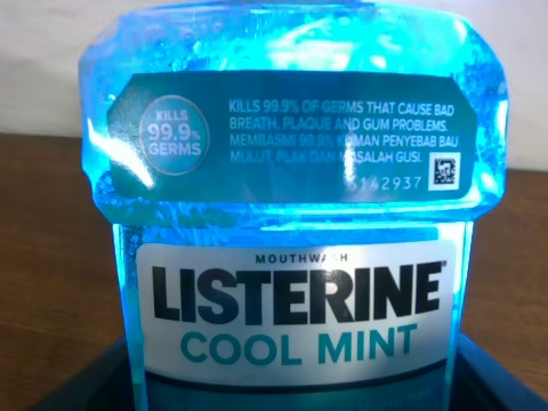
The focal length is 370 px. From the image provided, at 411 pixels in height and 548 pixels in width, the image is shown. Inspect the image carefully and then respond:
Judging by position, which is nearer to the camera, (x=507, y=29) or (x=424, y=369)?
(x=424, y=369)

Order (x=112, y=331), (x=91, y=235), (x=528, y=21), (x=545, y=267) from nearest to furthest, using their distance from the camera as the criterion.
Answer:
(x=528, y=21), (x=545, y=267), (x=112, y=331), (x=91, y=235)

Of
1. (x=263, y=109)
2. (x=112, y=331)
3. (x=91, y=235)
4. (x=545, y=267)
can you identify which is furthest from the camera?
(x=91, y=235)

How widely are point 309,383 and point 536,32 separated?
193 millimetres

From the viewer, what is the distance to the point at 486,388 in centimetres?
5.7

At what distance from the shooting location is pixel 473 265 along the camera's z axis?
21.1cm

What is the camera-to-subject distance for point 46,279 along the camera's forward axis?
0.262 m

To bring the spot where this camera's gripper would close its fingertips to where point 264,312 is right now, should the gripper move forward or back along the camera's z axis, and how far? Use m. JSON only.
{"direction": "back", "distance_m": 0.036}

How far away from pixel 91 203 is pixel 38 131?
110 millimetres

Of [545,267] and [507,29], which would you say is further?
[545,267]

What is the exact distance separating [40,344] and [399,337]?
253mm

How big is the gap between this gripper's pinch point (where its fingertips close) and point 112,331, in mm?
179

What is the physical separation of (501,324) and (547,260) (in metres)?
0.049

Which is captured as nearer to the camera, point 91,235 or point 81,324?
point 81,324

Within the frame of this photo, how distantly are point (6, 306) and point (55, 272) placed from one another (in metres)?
0.036

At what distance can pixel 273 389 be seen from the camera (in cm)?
6.0

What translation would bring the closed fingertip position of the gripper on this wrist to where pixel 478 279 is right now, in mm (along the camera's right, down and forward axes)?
(113, 8, 112)

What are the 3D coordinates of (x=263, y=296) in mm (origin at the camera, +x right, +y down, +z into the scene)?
(-2, 14, 59)

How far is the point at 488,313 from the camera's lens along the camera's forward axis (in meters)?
0.196

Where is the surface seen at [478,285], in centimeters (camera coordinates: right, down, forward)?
(11.7, 4.6, 20.4)

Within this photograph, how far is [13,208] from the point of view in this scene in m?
0.301

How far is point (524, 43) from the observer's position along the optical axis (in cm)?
17.2

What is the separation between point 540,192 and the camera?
0.224 m

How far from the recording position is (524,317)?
7.55 inches

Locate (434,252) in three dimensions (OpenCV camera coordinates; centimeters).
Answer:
(2.7, 0.8, 6.0)

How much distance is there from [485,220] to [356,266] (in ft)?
0.664

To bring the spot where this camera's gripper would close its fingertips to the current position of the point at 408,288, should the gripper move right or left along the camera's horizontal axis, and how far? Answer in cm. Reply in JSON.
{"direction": "right", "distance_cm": 1.7}
